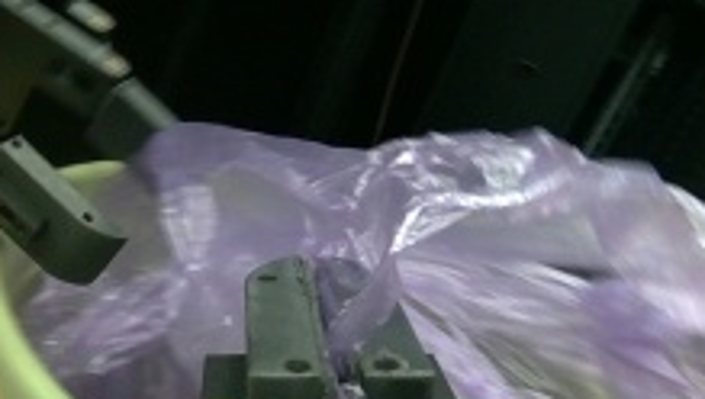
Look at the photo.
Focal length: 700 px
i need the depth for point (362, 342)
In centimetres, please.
Its depth is about 8.5 cm.

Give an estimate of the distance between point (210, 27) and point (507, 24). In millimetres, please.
It's about 645 mm.

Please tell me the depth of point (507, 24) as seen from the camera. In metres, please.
1.628 m or so.

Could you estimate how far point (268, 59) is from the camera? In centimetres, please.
Around 158.0 cm.

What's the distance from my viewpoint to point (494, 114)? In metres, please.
It's 1.644 m away.

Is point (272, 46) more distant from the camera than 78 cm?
yes

